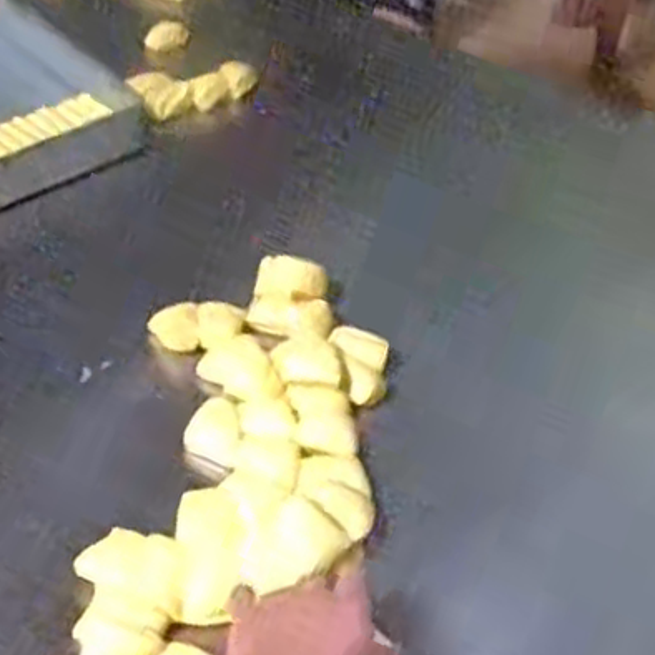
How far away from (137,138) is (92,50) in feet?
1.238

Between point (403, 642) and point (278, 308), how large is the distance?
29.9 centimetres

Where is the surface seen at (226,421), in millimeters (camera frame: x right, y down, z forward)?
(-77, 71, 760)

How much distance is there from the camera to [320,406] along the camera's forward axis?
0.774 meters

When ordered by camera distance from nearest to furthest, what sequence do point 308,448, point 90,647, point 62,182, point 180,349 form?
point 90,647, point 308,448, point 180,349, point 62,182

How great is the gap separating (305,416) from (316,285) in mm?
141

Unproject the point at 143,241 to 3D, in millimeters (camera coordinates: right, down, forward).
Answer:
(-204, -95, 1093)

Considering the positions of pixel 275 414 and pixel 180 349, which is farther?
pixel 180 349

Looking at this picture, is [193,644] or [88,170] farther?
[88,170]

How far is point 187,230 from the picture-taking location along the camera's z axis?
1121 mm

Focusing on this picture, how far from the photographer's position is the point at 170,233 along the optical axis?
3.648 ft

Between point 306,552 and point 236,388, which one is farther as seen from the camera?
point 236,388

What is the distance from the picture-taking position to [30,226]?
985 millimetres

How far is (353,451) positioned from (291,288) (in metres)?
0.171

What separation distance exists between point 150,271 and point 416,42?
2.160 ft

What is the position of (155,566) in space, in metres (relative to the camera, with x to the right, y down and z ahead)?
(-0.115, 0.158, 0.669)

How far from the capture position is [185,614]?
0.653m

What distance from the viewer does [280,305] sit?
84.7 centimetres

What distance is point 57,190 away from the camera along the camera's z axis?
39.81 inches

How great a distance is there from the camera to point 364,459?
29.18 inches

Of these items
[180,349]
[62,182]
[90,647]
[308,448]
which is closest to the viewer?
[90,647]

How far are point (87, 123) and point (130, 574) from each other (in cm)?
54.1

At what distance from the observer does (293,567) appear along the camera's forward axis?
67.1 cm
